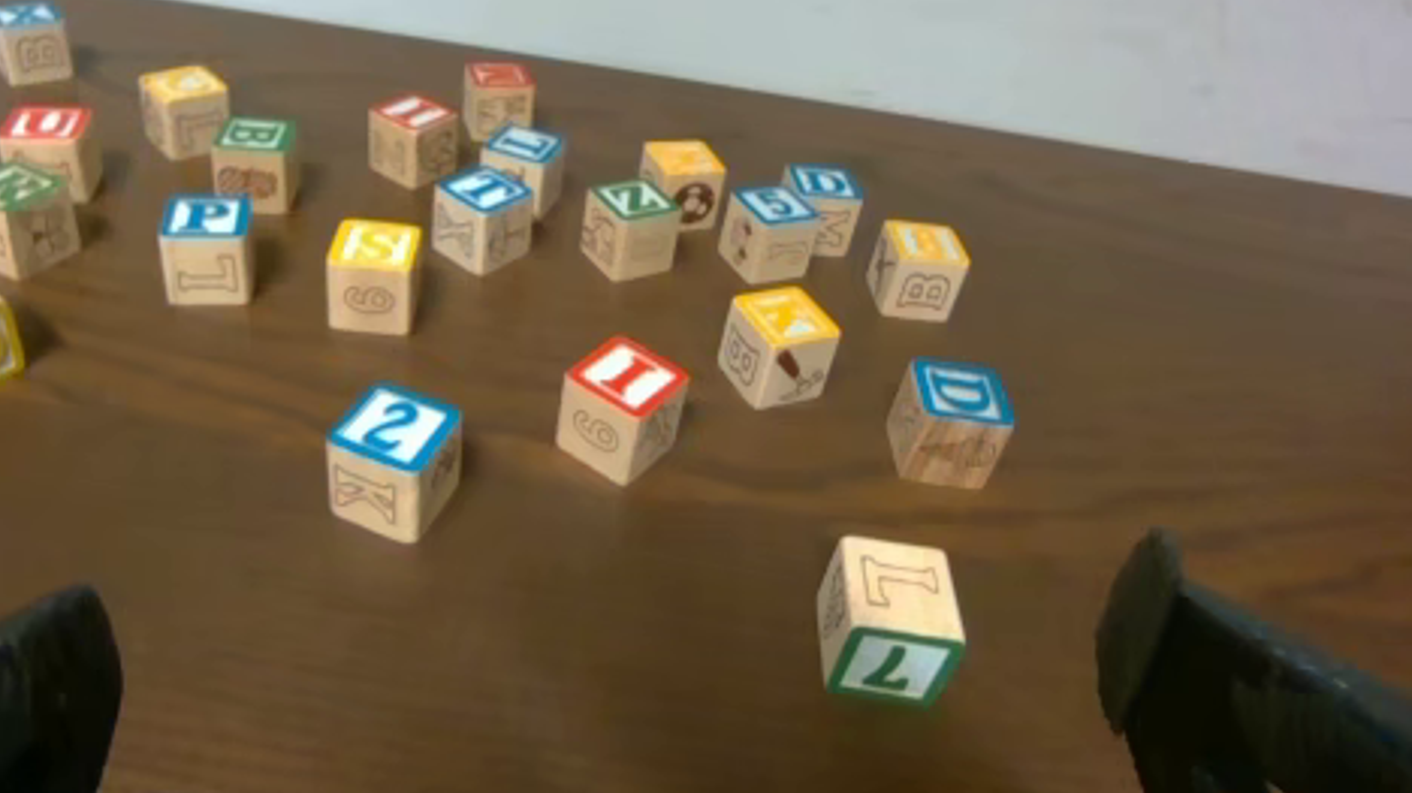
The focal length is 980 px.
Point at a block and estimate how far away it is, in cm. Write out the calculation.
Location: (399, 435)
Edge pixels: (366, 529), (418, 397)
Span in pixels = √((418 − 366)² + (529 − 397)²) = 142 px
Real span ≈ 4.1 cm
Depth = focal length × real span ÷ span in pixels = 980 × 4.1 ÷ 142 = 28.3 cm
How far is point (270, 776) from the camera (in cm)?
22.7
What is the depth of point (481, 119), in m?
0.484
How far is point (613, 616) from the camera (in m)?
0.275
